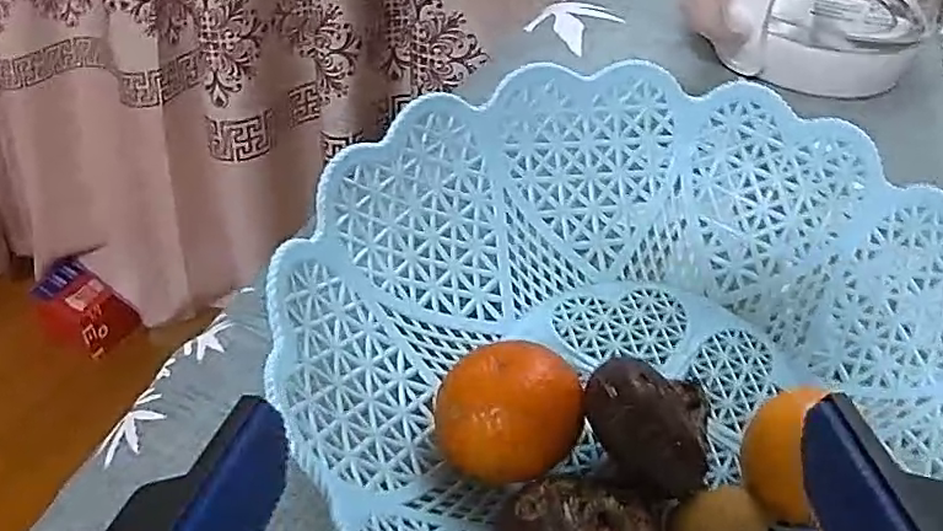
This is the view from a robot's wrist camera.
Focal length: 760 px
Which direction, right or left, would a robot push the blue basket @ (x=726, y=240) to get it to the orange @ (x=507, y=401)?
left
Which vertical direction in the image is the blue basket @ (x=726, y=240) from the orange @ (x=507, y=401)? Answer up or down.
up
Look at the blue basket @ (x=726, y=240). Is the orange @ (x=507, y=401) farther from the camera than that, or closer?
closer
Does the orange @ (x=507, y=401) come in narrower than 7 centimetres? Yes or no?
yes
